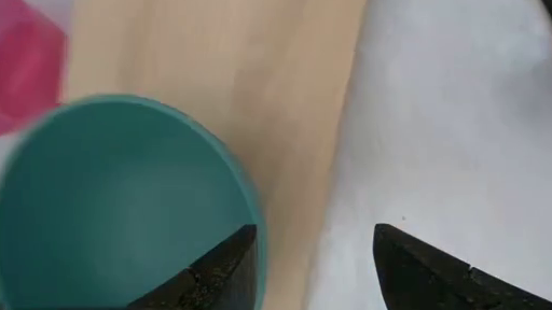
For a narrow frame that holds only half the photo, right or left, which half should go in so the part of the pink bowl near (x=2, y=43) is included?
A) right B) left
B

Would a small pan to the left move the dark green bowl near (x=126, y=191) closer to the edge of the picture?
A) no B) yes
A

